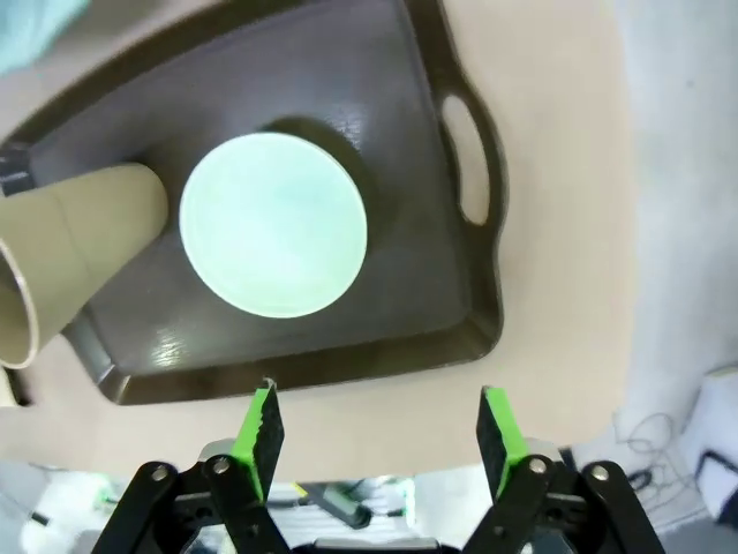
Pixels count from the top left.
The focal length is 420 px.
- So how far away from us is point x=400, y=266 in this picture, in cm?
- 30.3cm.
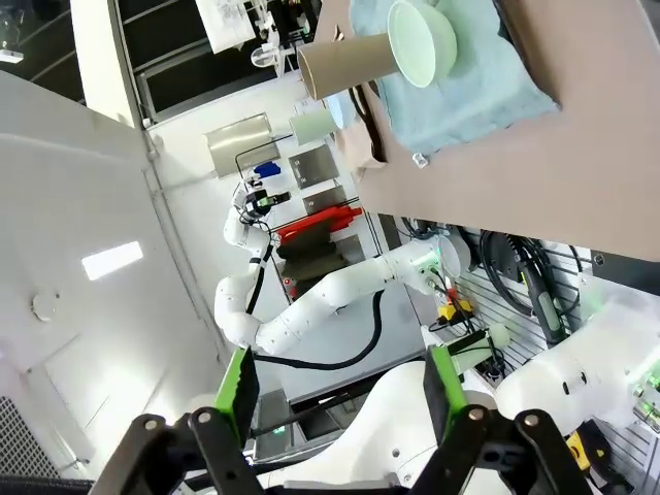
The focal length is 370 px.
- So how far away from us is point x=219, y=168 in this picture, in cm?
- 422.3cm.
